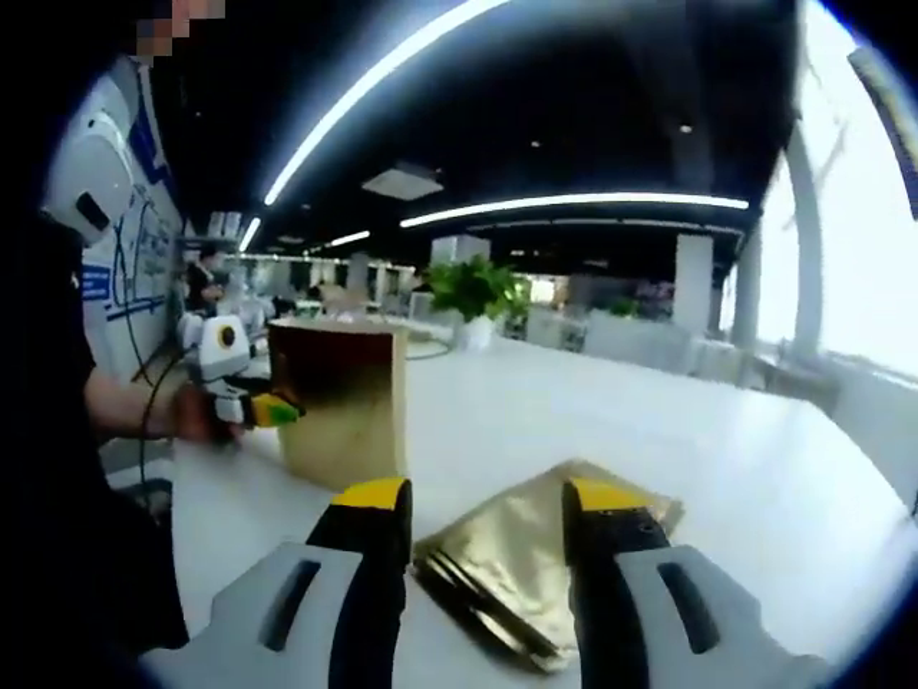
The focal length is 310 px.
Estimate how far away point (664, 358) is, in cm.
100.1
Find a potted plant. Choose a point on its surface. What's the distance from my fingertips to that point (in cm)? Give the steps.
Where the fingertips would meet: at (507, 469), depth: about 12.8 cm
Potted plant: at (474, 287), depth: about 95.6 cm
Forward = object depth - fingertip depth = 95.6 - 12.8 = 82.8 cm
Right of the fingertips: about -3.8 cm
Down from the fingertips: about -23.7 cm
Total distance = sqrt(forward^2 + right^2 + down^2) = sqrt(82.8^2 + (-3.8)^2 + (-23.7)^2) = 86.2 cm
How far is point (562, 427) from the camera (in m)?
0.445
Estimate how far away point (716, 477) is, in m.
0.272
